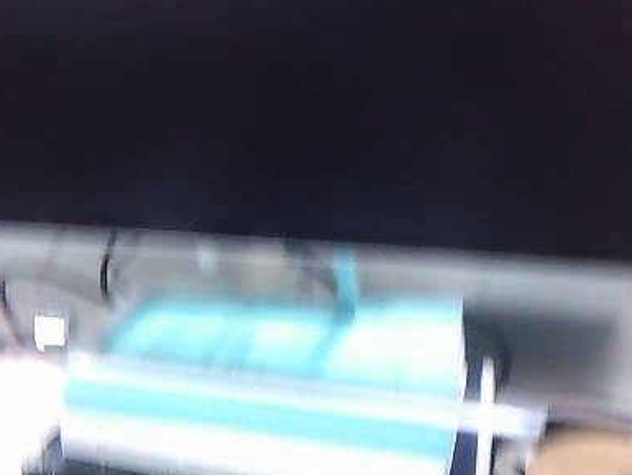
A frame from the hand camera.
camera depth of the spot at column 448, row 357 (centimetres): 51.7
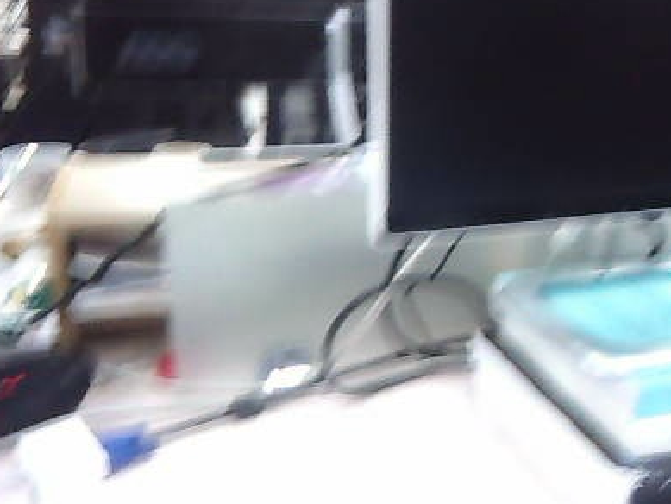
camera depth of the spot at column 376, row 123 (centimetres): 41.8
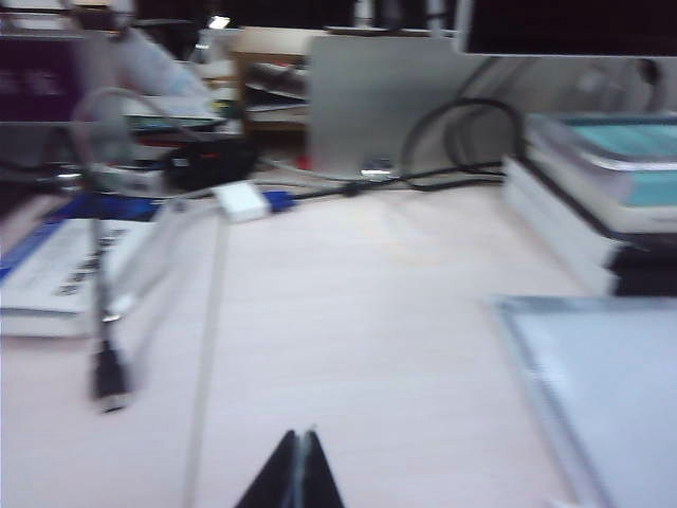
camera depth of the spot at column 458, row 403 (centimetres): 30.5
